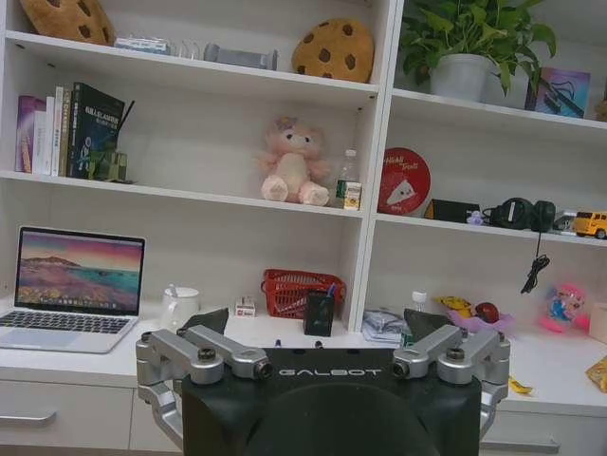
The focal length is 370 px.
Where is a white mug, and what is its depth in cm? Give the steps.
Location: (178, 306)
Edges: (162, 306), (198, 311)
Size in pixels = √((198 - 162)² + (311 - 306)²) = 36 px
Physical size ≈ 9.0 cm
Distance from the camera = focal length × physical size / size in pixels = 370 × 9.0 / 36 = 92.5 cm
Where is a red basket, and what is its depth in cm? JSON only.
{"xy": [302, 290], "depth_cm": 111.1}
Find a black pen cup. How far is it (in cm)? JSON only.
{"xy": [320, 313], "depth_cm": 100.8}
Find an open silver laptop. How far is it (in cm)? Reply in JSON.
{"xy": [76, 280], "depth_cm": 93.5}
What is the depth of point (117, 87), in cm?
118.0
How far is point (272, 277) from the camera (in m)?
1.264
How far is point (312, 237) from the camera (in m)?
1.284
